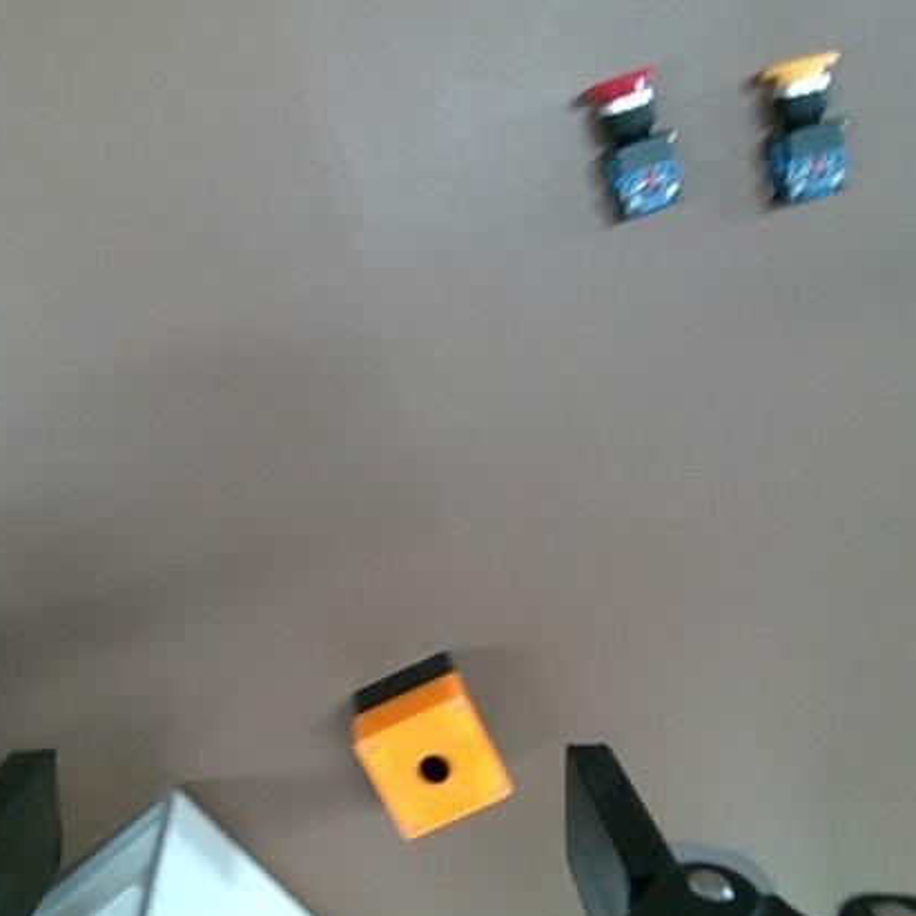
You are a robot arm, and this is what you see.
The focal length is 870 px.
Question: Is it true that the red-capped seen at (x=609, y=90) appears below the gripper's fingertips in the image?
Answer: no

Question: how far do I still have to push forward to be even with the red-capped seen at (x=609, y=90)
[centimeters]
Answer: 34.2 centimeters

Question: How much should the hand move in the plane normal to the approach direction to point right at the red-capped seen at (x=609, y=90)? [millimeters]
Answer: right 149 millimeters / up 222 millimeters

